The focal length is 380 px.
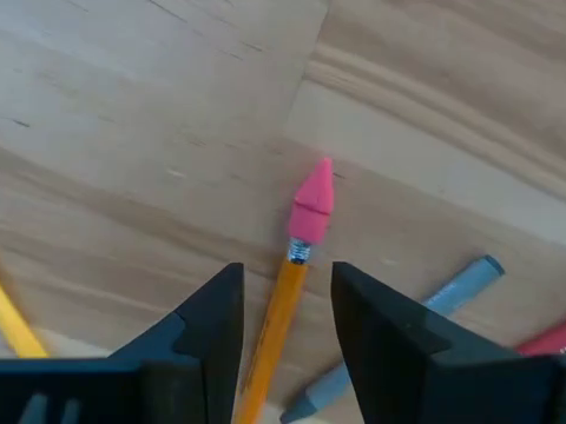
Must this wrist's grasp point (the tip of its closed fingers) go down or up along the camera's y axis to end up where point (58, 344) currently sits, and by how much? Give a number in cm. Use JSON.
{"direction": "down", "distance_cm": 2.7}

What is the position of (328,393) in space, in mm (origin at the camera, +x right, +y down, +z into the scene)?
(16, 64, 135)

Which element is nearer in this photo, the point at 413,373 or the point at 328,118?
the point at 413,373

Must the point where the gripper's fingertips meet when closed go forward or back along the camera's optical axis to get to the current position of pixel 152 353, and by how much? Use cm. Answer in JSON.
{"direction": "back", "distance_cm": 5.3}

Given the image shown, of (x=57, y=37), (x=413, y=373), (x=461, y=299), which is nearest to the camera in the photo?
(x=413, y=373)

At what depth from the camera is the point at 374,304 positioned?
79 millimetres

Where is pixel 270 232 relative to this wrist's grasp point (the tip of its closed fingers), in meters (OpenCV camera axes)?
(-0.007, -0.012, 0.015)

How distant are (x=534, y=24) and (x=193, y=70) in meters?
0.101

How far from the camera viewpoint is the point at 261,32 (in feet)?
0.366

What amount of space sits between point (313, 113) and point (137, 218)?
0.065 metres

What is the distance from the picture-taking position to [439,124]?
0.121 m

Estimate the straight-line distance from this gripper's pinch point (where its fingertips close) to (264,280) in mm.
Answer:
20

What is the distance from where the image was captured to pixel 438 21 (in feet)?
0.376

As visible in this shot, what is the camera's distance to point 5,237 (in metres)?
0.118

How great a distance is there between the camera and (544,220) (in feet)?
0.426

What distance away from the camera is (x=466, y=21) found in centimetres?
11.5

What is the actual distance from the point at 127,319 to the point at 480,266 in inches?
4.68

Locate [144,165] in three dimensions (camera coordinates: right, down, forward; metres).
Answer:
(-0.044, -0.015, 0.117)

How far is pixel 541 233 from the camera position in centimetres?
13.1

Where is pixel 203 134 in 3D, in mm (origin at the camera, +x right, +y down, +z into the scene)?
(-25, -24, 117)

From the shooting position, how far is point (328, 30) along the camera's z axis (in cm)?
11.3

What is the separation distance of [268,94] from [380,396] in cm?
8.5

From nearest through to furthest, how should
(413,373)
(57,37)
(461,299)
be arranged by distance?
(413,373), (57,37), (461,299)

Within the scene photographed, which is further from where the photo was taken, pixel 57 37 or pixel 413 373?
pixel 57 37

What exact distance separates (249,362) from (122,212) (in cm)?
6.8

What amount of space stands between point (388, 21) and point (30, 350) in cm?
15.3
